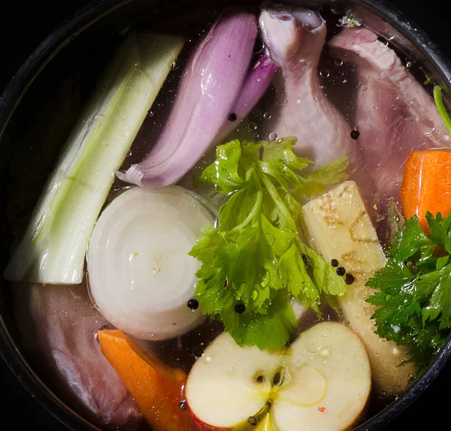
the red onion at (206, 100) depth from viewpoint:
37.9 cm
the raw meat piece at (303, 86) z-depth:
39.0 cm
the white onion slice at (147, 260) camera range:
37.4 cm
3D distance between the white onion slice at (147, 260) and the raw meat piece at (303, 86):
11.2 cm
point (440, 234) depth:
34.9 cm
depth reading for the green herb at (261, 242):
36.3 cm
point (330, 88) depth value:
39.5 cm
